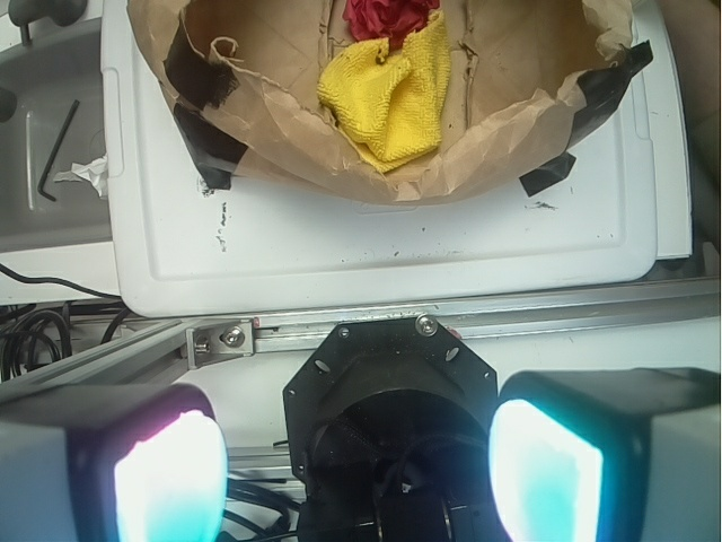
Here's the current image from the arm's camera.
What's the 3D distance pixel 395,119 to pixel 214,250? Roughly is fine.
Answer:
16 cm
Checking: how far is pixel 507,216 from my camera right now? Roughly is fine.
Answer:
26 cm
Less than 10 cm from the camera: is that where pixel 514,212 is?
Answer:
no
